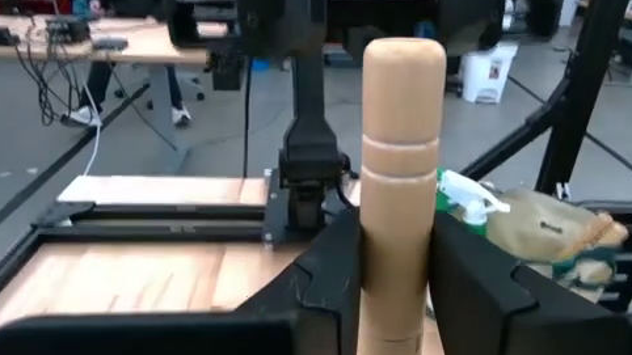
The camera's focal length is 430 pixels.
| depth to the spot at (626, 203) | 28.1 inches |
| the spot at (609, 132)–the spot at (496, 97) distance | 37.4 inches |
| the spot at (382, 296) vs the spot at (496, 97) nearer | The spot at (382, 296) |
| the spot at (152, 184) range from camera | 29.7 inches |
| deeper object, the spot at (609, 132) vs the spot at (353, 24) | The spot at (609, 132) |
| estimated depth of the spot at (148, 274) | 22.6 inches |
